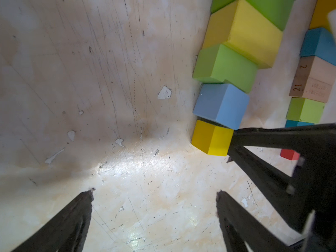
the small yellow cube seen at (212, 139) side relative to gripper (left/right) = Right
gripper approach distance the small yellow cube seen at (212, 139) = 1.6 in
